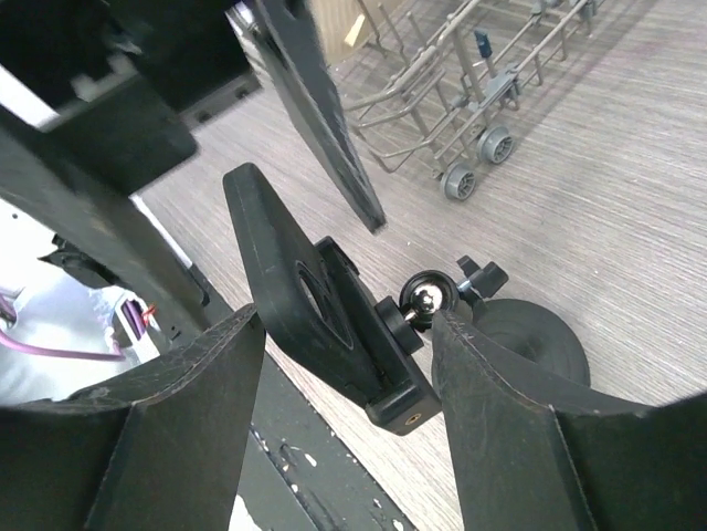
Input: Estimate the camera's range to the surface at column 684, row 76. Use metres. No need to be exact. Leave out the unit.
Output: 0.35
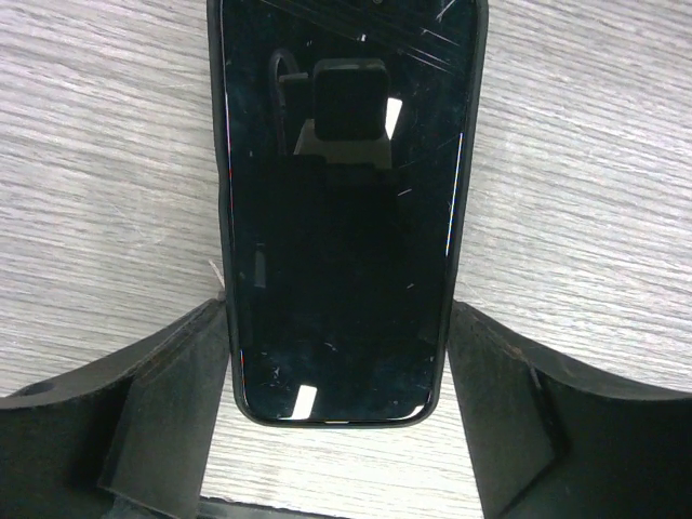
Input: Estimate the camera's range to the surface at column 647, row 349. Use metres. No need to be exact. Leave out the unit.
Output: 0.17
